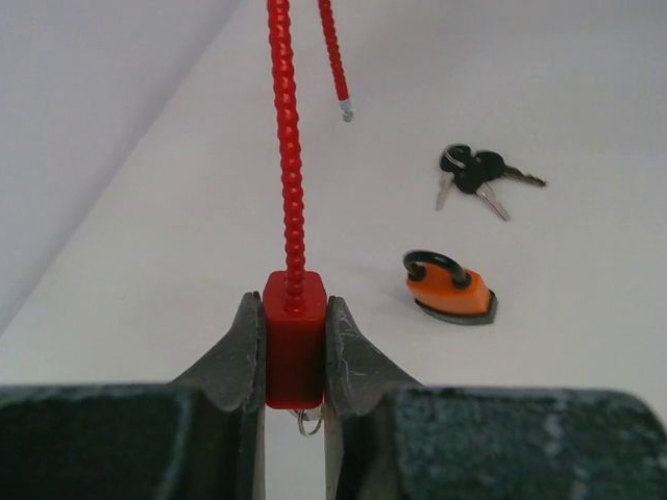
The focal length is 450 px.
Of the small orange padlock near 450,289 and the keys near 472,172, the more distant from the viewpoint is the keys.
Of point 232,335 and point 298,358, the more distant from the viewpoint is point 298,358.
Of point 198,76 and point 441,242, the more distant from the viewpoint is point 198,76.
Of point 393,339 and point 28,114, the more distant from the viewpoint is point 28,114.
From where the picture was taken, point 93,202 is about 57.1 cm away.
